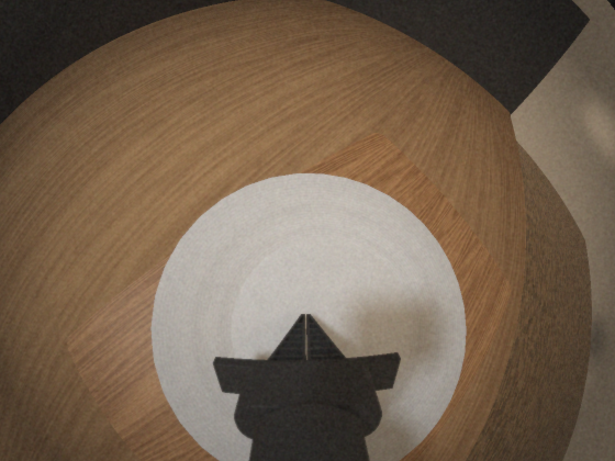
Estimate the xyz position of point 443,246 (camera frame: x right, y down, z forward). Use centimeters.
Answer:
(13.4, 1.5, 21.2)

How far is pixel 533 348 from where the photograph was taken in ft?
4.114

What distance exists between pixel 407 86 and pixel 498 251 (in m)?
0.314

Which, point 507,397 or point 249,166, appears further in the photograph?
point 507,397

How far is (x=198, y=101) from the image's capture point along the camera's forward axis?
22.6 centimetres

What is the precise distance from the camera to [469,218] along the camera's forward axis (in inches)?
9.45

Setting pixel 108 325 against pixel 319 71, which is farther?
pixel 319 71

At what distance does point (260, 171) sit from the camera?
201mm

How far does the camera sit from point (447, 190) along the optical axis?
25.0 centimetres

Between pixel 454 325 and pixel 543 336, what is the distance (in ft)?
8.495

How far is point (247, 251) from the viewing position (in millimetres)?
160

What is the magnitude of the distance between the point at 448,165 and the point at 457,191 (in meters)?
0.043

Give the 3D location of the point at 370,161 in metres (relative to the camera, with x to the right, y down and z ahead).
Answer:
(0.065, -0.071, 0.235)

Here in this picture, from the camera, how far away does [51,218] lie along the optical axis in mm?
134

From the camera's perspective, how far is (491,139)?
1.199ft

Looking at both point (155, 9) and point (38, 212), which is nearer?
point (38, 212)

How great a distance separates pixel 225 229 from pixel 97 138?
204mm
